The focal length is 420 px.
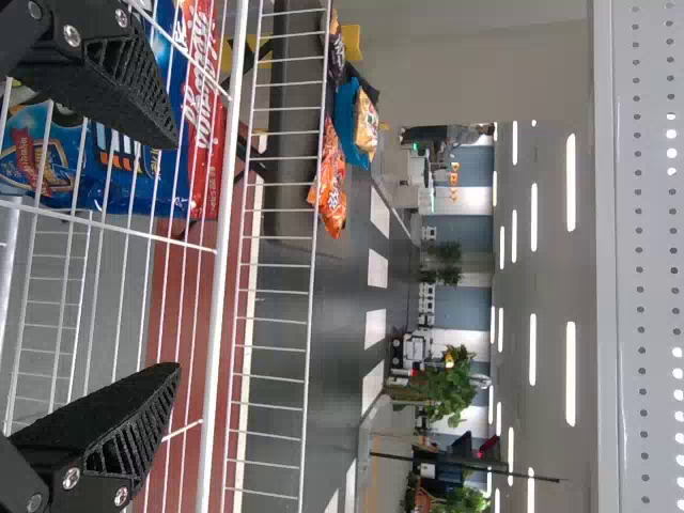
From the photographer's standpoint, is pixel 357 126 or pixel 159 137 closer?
pixel 159 137

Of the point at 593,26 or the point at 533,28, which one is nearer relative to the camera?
the point at 593,26

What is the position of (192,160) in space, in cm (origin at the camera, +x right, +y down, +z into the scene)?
(-14.6, -8.9, 40.0)

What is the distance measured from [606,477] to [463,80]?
1.659m

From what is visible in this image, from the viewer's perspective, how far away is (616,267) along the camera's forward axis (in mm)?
337

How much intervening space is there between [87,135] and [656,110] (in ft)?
1.542

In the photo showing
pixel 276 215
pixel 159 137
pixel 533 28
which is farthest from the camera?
pixel 533 28

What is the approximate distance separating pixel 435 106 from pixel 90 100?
1929mm

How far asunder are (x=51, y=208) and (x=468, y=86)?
5.520 ft

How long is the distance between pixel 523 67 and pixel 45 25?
1786mm

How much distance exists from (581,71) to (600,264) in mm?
1551

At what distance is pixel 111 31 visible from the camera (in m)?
0.112

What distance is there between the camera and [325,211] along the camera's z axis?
1222 mm

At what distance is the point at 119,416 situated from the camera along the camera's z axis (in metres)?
0.118

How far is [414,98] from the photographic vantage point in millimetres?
1853

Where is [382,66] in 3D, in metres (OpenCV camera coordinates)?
(0.142, -0.754, 1.685)

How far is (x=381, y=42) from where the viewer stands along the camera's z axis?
156.9 cm

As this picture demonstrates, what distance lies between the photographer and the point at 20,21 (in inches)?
3.52

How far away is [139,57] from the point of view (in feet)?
0.411

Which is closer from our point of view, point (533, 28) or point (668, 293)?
point (668, 293)

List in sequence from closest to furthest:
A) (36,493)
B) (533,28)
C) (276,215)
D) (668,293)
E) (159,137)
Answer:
(36,493), (159,137), (668,293), (276,215), (533,28)

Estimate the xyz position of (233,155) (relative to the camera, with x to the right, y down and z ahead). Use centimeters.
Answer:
(-11.6, -10.2, 43.3)

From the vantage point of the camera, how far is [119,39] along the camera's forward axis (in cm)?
11.6
